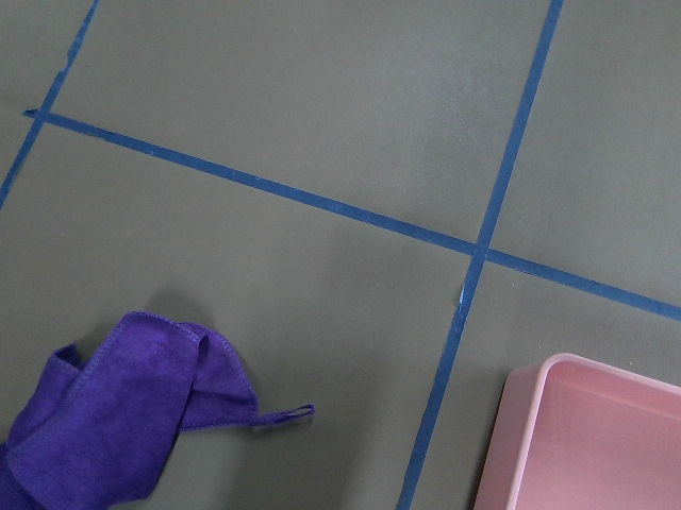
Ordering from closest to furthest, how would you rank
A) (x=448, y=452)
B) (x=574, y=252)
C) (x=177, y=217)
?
(x=448, y=452) → (x=574, y=252) → (x=177, y=217)

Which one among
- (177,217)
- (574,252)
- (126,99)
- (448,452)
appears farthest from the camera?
(126,99)

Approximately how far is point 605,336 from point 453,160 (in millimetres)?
180

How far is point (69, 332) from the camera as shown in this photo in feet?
1.322

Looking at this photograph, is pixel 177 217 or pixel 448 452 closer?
pixel 448 452

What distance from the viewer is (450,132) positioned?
16.35 inches

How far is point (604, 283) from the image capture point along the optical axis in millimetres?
381

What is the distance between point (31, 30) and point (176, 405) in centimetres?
38.2

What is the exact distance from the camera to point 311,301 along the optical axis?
15.52 inches

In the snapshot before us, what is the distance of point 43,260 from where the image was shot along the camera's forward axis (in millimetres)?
416

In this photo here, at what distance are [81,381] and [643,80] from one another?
49.4 centimetres

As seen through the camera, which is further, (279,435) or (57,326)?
(57,326)

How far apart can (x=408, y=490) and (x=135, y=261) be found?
0.923 ft

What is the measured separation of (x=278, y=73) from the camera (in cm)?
43.8

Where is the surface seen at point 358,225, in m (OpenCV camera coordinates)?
(0.013, -0.023, 0.404)

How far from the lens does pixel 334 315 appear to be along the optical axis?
1.282 feet

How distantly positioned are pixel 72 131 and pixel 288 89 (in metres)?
0.197

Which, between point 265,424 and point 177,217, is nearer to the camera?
point 265,424

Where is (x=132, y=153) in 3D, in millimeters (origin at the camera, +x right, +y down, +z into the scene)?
(-183, -88, 431)

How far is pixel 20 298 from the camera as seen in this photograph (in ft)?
1.350

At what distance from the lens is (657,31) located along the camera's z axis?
0.422m

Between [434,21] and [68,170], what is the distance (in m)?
0.349

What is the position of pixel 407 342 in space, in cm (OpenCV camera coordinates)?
(5.1, 6.9, 38.2)
